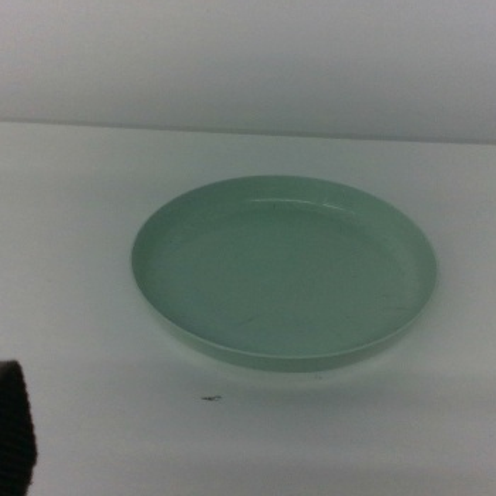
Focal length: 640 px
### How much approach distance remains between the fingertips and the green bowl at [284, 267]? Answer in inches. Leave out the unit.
11.2

